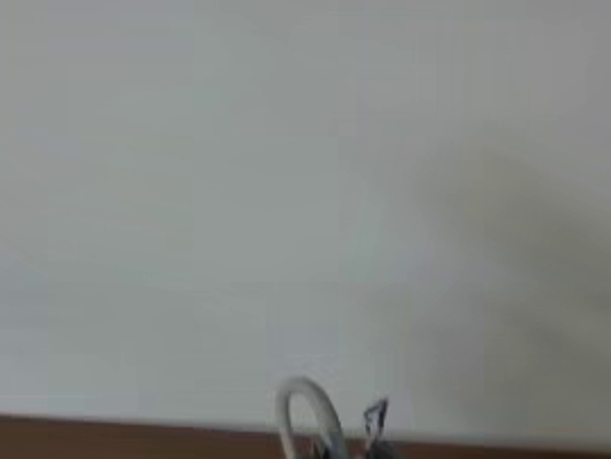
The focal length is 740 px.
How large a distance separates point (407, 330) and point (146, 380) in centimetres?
18.7

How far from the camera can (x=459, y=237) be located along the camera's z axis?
1.276 ft

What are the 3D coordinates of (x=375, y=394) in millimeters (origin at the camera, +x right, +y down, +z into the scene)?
(48, 111, 491)

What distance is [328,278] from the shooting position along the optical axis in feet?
1.377

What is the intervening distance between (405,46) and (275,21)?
56mm

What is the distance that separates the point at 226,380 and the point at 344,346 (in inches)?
3.59

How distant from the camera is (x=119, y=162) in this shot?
1.240ft

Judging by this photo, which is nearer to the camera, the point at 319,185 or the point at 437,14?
the point at 437,14

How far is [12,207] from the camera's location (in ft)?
1.335

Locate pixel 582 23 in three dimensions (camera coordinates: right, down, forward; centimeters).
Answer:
(11.5, -8.5, 30.2)

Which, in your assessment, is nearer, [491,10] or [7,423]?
[491,10]

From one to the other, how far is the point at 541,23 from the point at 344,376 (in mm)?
263

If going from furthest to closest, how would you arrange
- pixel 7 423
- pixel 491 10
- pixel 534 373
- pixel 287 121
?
1. pixel 7 423
2. pixel 534 373
3. pixel 287 121
4. pixel 491 10

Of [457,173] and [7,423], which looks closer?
[457,173]

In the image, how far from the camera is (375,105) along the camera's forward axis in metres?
0.340

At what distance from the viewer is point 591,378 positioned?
0.457 m

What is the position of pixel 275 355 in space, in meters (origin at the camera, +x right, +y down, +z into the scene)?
(-0.018, 0.081, 0.473)

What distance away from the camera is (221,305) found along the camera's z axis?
44.4cm

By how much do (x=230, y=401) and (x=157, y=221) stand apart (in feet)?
0.555

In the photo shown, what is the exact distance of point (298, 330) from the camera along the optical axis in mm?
454

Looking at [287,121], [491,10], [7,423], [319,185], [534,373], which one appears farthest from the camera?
[7,423]

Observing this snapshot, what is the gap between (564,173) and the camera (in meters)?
0.354

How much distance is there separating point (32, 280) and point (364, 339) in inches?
8.01
